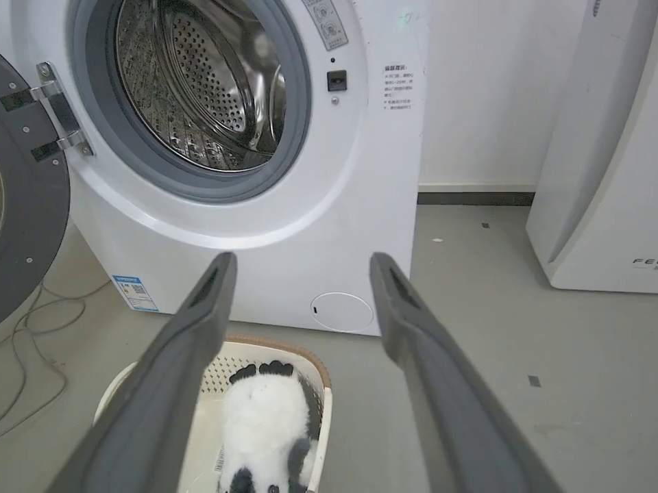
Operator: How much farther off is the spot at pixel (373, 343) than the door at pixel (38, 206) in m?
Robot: 0.227 m
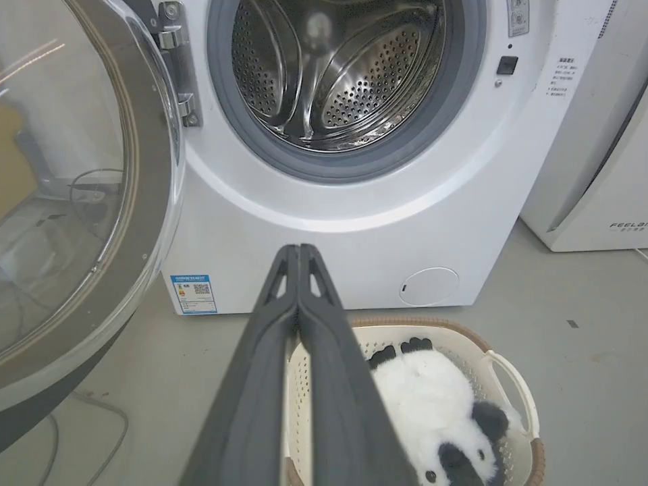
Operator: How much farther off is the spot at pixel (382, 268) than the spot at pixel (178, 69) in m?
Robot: 0.225 m
